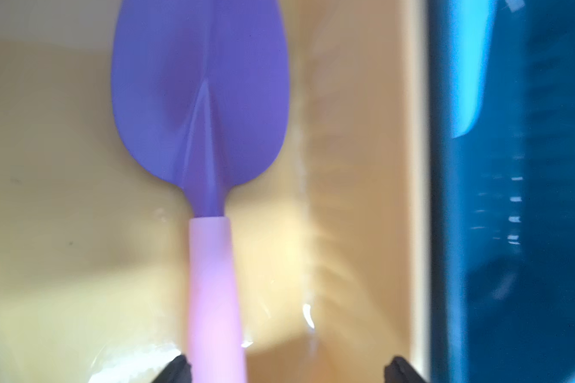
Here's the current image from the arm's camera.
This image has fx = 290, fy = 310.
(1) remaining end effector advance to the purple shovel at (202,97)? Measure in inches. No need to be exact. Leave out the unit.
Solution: 2
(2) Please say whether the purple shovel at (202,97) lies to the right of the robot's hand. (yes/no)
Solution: no
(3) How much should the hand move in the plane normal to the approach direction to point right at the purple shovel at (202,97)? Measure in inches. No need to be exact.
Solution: left: 1, up: 3
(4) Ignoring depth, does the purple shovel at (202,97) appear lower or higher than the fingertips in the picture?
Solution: higher
